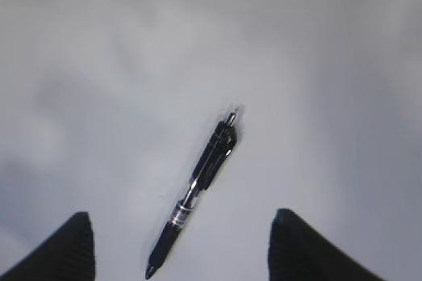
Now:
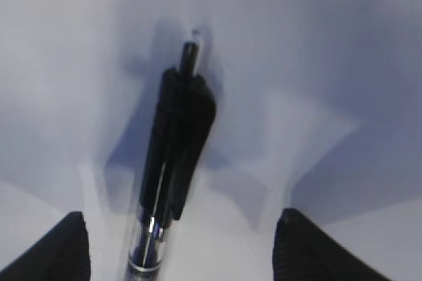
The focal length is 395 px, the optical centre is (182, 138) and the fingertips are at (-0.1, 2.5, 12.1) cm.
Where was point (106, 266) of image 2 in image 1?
[164, 207]
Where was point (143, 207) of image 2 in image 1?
[193, 173]
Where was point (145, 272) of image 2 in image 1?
[183, 210]
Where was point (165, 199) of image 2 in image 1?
[204, 174]
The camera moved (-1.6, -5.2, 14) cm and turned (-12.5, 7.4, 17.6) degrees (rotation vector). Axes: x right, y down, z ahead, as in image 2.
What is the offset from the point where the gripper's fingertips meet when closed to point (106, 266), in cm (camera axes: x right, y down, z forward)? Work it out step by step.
Match in image 1: (164, 207)
Lens distortion: small
Corrected for the turn = (164, 207) rotated by (12.5, -7.4, -17.6) degrees = (122, 132)
Shift in y = 132 - 266 = -134 px
Pixels from centre = 132 - 138 = -6 px
Depth = (focal length × move down - pixels from centre × move ahead) / shift = (395 × (-5.2) - (-6) × 14) / (-134) = (-2054 - (-84)) / (-134) = -1970 / (-134) = 14.7 cm
Right of the camera = (x - centre x) × depth / focal length = (106 - 182) × 14.7 / 395 = -2.8 cm
Down from the camera = (y - centre y) × depth / focal length = (266 - 138) × 14.7 / 395 = 4.8 cm
From the fingertips = (right, down, depth) - fingertips = (-2.8, 4.8, 14.7) - (-0.1, 2.5, 12.1) = (-2.7, 2.3, 2.6) cm
Between the fingers? no
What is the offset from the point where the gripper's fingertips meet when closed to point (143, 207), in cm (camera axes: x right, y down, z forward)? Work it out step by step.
Match in image 1: (193, 173)
Lens distortion: small
Corrected for the turn = (193, 173) rotated by (12.5, -7.4, -17.6) degrees = (139, 91)
Shift in y = 91 - 207 = -116 px
Pixels from centre = 91 - 138 = -47 px
Depth = (focal length × move down - pixels from centre × move ahead) / shift = (395 × (-5.2) - (-47) × 14) / (-116) = (-2054 - (-658)) / (-116) = -1396 / (-116) = 12.0 cm
Right of the camera = (x - centre x) × depth / focal length = (143 - 182) × 12.0 / 395 = -1.2 cm
Down from the camera = (y - centre y) × depth / focal length = (207 - 138) × 12.0 / 395 = 2.1 cm
From the fingertips = (right, down, depth) - fingertips = (-1.2, 2.1, 12.0) - (-0.1, 2.5, 12.1) = (-1.1, -0.4, -0.1) cm
Between the fingers? yes
